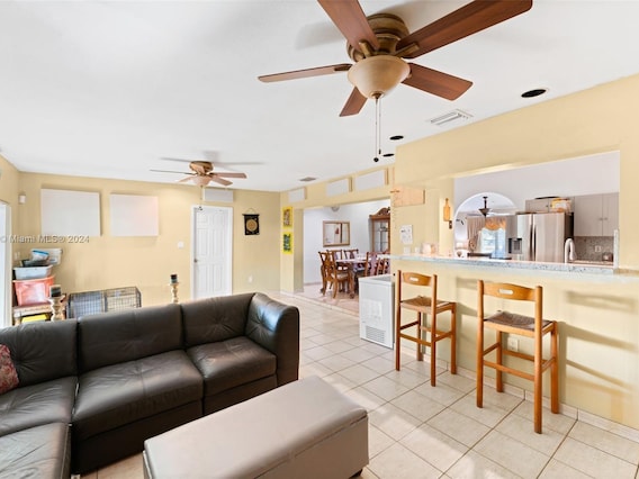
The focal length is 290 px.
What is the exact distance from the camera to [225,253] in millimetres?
6216

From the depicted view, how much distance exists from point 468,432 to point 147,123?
142 inches

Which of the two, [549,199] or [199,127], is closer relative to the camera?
[199,127]

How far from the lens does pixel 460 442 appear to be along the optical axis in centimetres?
200

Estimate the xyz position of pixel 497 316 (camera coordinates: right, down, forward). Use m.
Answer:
(1.48, 0.65, 2.53)

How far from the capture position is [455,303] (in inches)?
117

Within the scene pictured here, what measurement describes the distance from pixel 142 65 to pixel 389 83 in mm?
1484

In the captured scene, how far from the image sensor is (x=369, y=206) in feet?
29.2

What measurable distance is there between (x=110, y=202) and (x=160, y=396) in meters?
4.36

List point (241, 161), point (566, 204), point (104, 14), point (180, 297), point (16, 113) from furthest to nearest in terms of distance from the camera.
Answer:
point (180, 297) → point (566, 204) → point (241, 161) → point (16, 113) → point (104, 14)

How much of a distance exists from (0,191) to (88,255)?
1.56 metres

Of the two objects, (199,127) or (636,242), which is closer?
(636,242)

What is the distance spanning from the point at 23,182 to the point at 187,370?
4.59m

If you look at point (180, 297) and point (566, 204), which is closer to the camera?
point (566, 204)

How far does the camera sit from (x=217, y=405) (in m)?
2.11

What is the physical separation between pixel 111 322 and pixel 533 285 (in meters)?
3.43

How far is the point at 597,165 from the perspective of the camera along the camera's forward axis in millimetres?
4609

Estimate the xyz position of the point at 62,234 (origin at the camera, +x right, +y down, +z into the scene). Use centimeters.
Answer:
(-419, -8, 451)

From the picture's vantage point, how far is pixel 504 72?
1.95m

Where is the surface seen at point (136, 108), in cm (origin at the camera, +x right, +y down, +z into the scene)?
(-150, -107, 230)

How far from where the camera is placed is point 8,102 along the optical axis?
6.97 feet

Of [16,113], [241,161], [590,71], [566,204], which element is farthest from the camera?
[566,204]

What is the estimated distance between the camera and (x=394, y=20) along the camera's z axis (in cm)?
142
